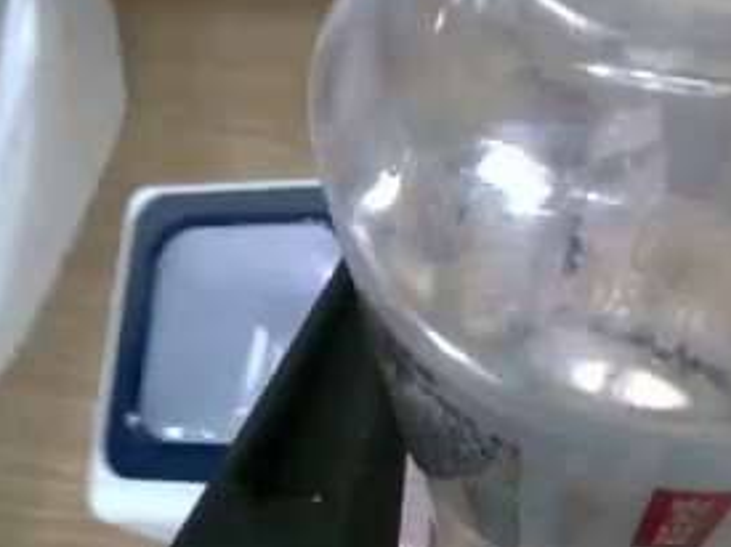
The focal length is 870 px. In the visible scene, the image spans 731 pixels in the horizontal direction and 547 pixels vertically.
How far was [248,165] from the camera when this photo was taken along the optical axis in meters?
0.37

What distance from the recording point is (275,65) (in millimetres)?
392

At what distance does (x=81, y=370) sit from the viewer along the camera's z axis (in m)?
0.36

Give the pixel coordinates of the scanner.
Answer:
(237, 343)

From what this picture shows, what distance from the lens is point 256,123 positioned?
382mm

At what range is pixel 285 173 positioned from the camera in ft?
1.20

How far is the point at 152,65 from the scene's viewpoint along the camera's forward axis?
41.2 cm

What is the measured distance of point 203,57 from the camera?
40.6 cm

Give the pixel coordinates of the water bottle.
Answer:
(719, 256)
